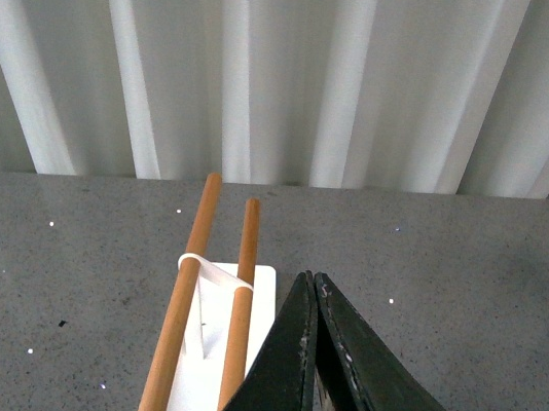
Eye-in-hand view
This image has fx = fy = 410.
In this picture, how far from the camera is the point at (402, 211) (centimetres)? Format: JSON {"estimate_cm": 62.3}
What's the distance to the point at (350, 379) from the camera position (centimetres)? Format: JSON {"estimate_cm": 6.7}
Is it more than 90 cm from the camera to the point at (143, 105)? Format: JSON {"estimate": false}
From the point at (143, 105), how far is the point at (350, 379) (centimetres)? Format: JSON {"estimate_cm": 55.5}
